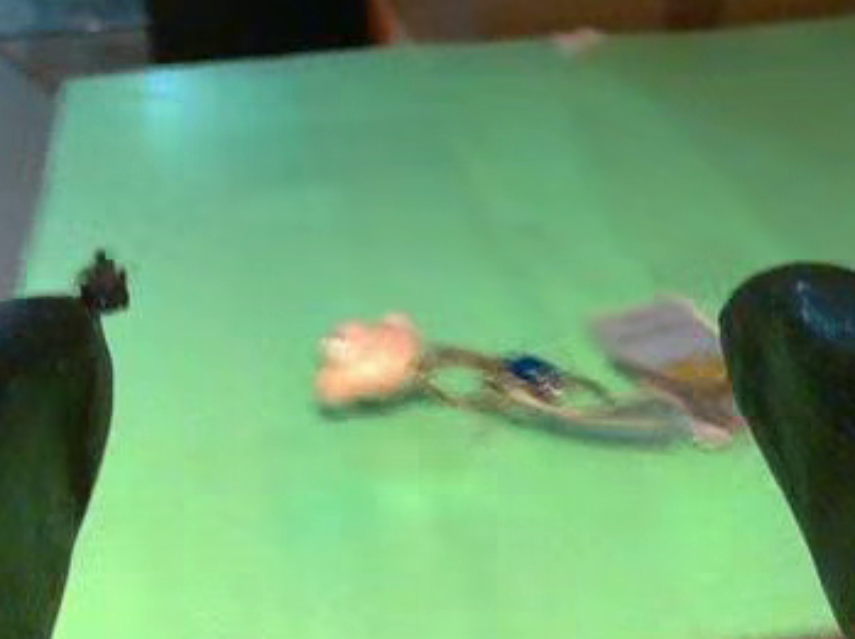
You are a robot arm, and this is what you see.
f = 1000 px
The width of the pale pink charm at pixel (371, 361) is 0.04 m.
The estimated depth of the tag at pixel (665, 343) from the camera is 0.39 m.
The camera is separated from the pale pink charm at pixel (371, 361) by 0.38 m.
